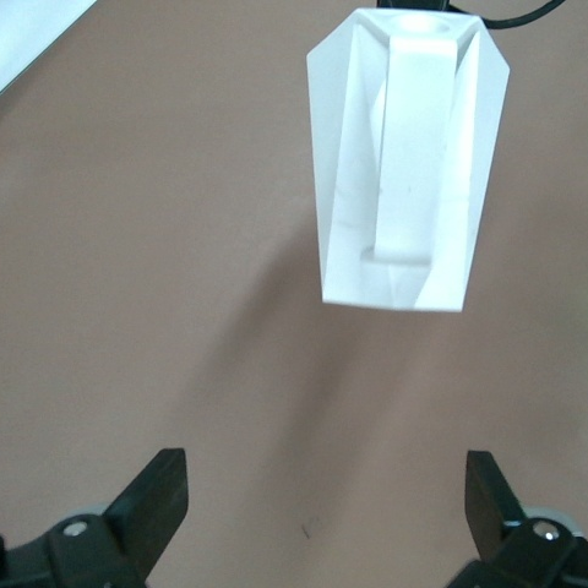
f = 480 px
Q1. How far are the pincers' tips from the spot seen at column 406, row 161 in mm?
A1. 158 millimetres

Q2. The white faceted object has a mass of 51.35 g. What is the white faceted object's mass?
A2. The white faceted object has a mass of 51.35 g.

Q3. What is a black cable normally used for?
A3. Carrying power or signals

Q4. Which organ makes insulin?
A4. The pancreas

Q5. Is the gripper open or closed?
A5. The gripper is open, with its two black fingers spread apart.

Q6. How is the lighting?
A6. The lighting is soft, leaving faint blurred shadows on the brown surface.

